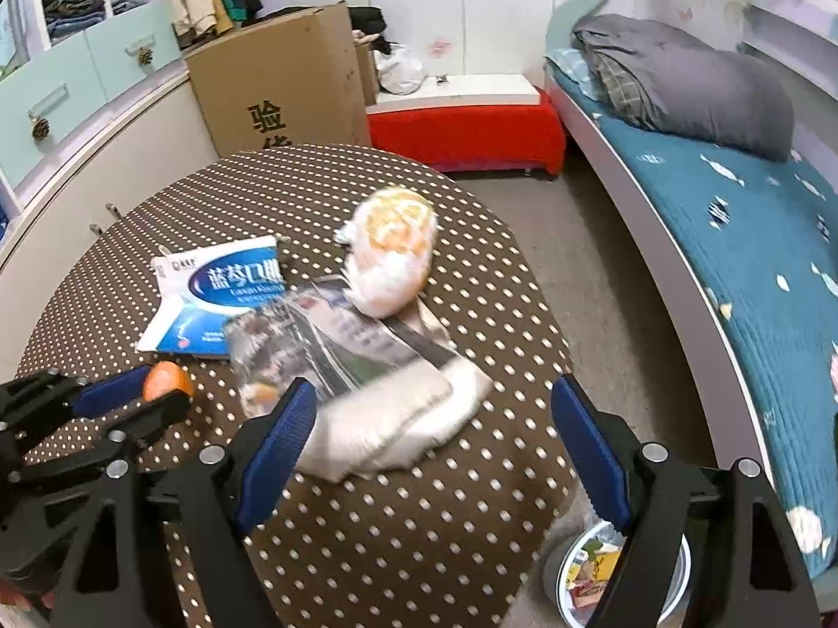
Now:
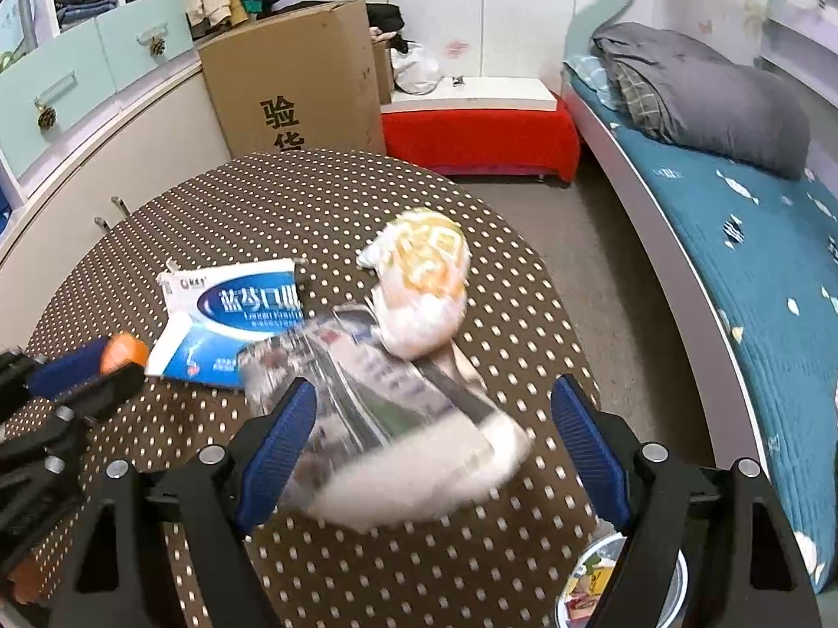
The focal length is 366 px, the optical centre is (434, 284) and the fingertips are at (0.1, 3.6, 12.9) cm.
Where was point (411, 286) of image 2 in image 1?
[376, 245]
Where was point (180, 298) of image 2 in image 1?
[172, 280]
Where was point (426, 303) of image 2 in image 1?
[390, 259]
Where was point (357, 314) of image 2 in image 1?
[334, 283]
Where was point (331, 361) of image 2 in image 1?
[309, 324]
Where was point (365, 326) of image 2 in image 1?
[340, 292]
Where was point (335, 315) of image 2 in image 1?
[314, 285]
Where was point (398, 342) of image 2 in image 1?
[367, 301]
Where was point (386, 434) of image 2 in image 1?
[355, 381]
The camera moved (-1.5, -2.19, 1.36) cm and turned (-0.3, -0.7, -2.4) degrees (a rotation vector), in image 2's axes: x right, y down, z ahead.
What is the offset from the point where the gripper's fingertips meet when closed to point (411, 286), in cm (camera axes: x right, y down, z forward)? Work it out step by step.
Match in image 1: (376, 245)
Lens distortion: small
Corrected for the turn = (376, 245) rotated by (0.3, 0.7, 2.4) degrees = (382, 241)
Shift in y = 241 − 286 = -45 px
Pixels from centre = 241 − 284 = -43 px
Depth = (focal length × move down − pixels from centre × move ahead) / shift = (366 × (-2.19) − (-43) × 1.36) / (-45) = (-801.54 − (-58.48)) / (-45) = -743.06 / (-45) = 16.5 cm
Right of the camera = (x − centre x) × depth / focal length = (411 − 434) × 16.5 / 366 = -1.0 cm
Down from the camera = (y − centre y) × depth / focal length = (286 − 284) × 16.5 / 366 = 0.1 cm
From the fingertips = (right, down, depth) − fingertips = (-1.0, 0.1, 16.5) − (0.1, 3.6, 12.9) = (-1.1, -3.5, 3.6) cm
Is that point where the fingertips would close? no
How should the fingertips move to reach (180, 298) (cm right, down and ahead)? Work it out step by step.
Match in image 1: (172, 280)
Lens distortion: too large to triangulate
Depth by eye ≈ 20.9 cm
Right of the camera ≈ -17.7 cm
Down from the camera ≈ 1.0 cm
From the fingertips = (right, down, depth) − fingertips = (-17.7, 1.0, 20.9) − (0.1, 3.6, 12.9) = (-17.8, -2.6, 8.0) cm
Is that point where the fingertips would close? no
